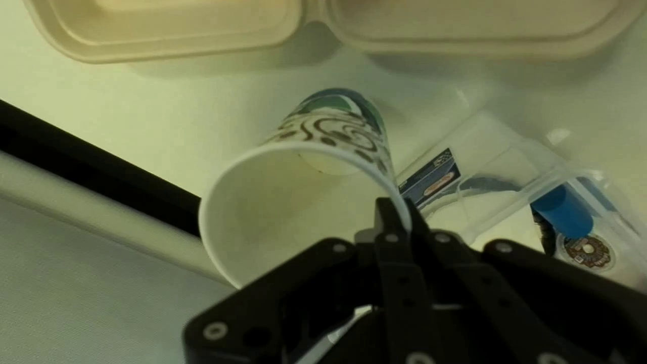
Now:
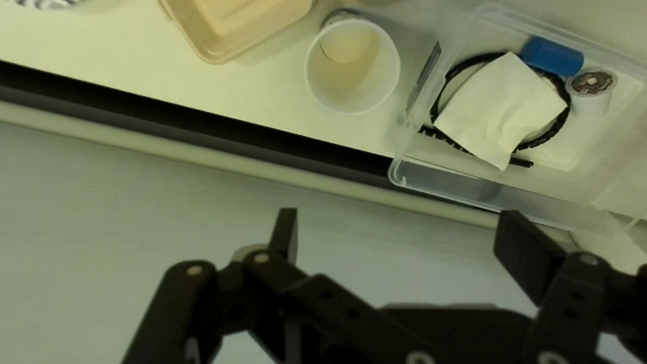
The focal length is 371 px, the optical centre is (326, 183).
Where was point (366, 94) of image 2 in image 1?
[336, 204]
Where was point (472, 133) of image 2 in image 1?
hidden
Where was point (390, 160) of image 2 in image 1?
hidden
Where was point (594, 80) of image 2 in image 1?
[590, 248]
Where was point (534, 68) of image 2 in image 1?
[536, 213]
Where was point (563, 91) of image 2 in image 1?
[550, 246]
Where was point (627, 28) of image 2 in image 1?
[635, 199]
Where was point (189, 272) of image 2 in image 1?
on the gripper
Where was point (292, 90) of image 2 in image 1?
[214, 137]
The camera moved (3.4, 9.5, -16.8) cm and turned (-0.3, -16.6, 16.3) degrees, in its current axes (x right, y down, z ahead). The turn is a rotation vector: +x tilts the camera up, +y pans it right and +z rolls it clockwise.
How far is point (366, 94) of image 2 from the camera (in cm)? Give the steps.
Match in image 1: (336, 204)
Lens distortion: small
Without the rotation = (336, 204) rotated by (0.3, 16.6, -16.3) degrees = (452, 183)
Disparity in y = 183 - 94 = 89 px
Pixels from centre = 183 - 183 = 0 px
Depth = (focal length * move down - pixels from centre * move ahead) / disparity = (371 * 9.5 - 0 * (-16.8)) / 89 = (3524.5 - 0) / 89 = 3524.5 / 89 = 39.6 cm
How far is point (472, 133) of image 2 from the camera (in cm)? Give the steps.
Match in image 1: hidden, so can't triangulate
Depth ~ 48.9 cm
